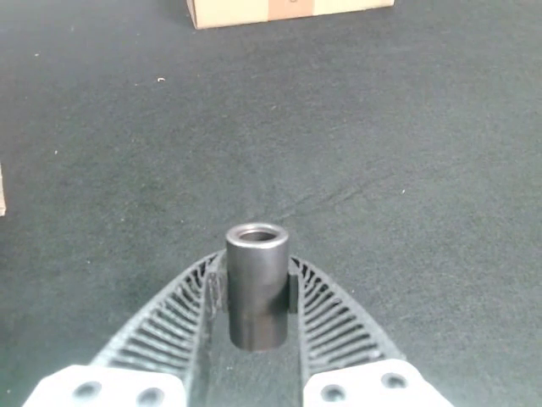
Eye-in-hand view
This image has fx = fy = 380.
How much jaw opening does the upright dark sleeve near (257, 288) require?
My estimate is 19 millimeters.

Give the depth of the upright dark sleeve near (257, 288) relative to the camera.
Maybe 116 millimeters.

Work out how long the upright dark sleeve near (257, 288) is.
About 40 millimeters, I think.

